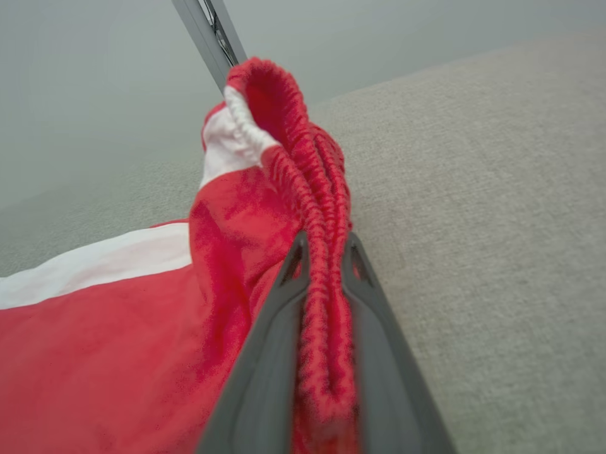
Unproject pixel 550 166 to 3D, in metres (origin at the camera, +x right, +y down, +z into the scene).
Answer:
(0.132, -0.033, 0.151)

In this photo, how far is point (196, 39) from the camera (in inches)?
20.79

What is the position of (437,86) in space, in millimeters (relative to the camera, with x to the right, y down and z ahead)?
(115, -120, 251)

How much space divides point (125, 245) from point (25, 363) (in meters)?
0.074

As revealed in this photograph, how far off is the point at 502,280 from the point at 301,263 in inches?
3.56

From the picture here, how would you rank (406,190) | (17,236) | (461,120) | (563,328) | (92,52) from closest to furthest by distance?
1. (563,328)
2. (406,190)
3. (461,120)
4. (17,236)
5. (92,52)

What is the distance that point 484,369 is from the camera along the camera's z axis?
10.4 cm

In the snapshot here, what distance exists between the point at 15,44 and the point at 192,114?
295mm

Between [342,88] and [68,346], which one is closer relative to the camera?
[68,346]

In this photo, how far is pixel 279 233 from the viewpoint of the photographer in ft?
0.375

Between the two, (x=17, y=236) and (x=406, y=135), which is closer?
(x=406, y=135)

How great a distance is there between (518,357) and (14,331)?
255mm

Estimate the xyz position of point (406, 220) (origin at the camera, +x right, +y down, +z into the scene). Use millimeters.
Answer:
(55, -4, 159)

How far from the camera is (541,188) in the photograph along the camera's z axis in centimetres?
14.5

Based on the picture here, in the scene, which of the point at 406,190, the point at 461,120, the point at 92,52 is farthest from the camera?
the point at 92,52

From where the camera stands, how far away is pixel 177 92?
0.588 meters

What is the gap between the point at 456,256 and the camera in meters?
0.135

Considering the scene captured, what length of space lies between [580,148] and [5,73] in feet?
2.676

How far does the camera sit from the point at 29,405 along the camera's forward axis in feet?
0.470

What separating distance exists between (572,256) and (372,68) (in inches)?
21.25

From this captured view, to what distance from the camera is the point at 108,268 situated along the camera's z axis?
0.621 ft

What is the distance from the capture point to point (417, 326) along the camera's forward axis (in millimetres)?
121

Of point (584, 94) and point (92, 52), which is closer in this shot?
point (584, 94)
